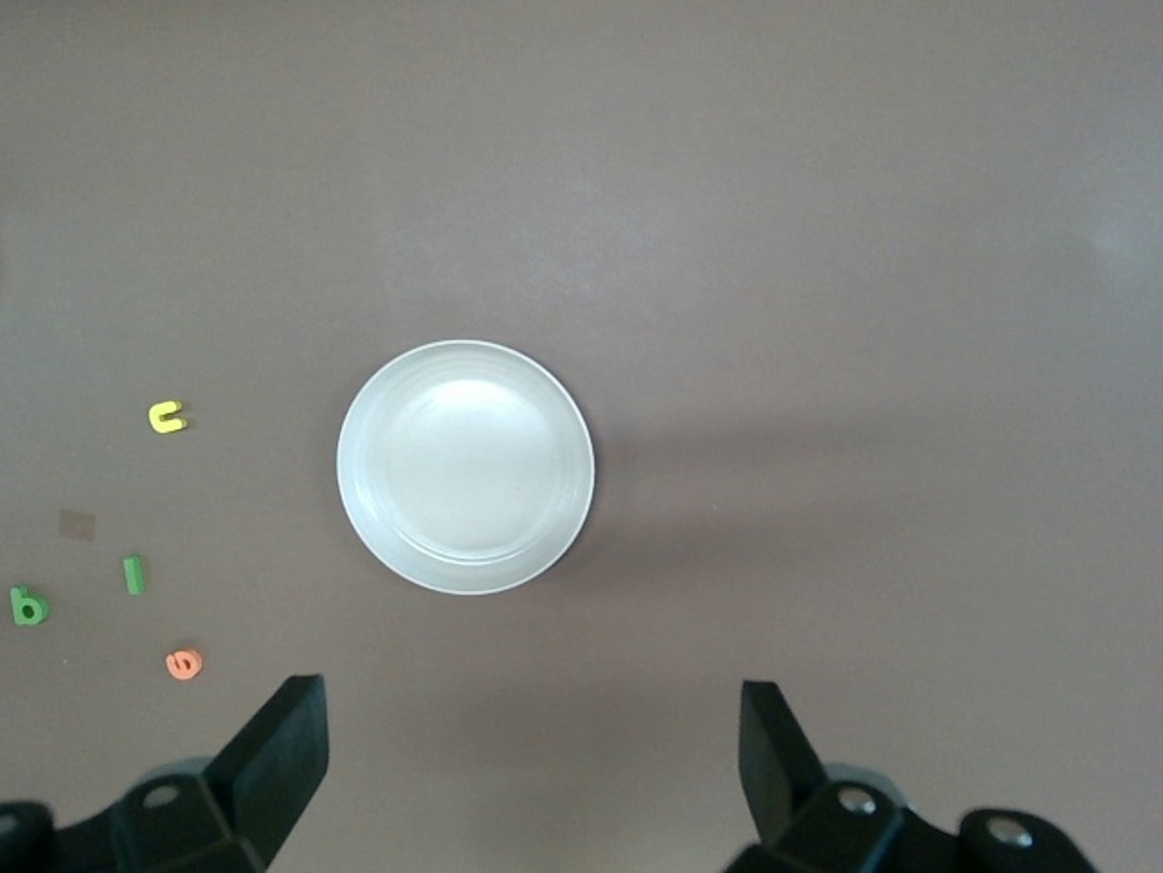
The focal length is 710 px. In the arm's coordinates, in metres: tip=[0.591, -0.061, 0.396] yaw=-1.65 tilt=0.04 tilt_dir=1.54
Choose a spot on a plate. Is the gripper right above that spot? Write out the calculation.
Plate: pixel (466, 450)
Where the gripper would land: (585, 459)
Offset right in the picture: about -0.095 m
Offset up in the picture: about 0.006 m
Picture right, in the arm's axes = (cos(yaw), sin(yaw)) = (cos(-1.65), sin(-1.65)) = (-0.079, -0.997)
Picture up, in the arm's axes = (-sin(yaw), cos(yaw)) = (0.997, -0.079)
Move = offset right * picture right + offset up * picture up = -0.095 * (-0.079, -0.997) + 0.006 * (0.997, -0.079) = (0.013, 0.094) m
Goal = tip + move = (0.591, -0.061) + (0.013, 0.094) = (0.604, 0.033) m
Length of the move = sqrt(0.013^2 + 0.094^2) = 0.095 m
Lined up (within 0.02 m)? 0.095 >= 0.02, so no
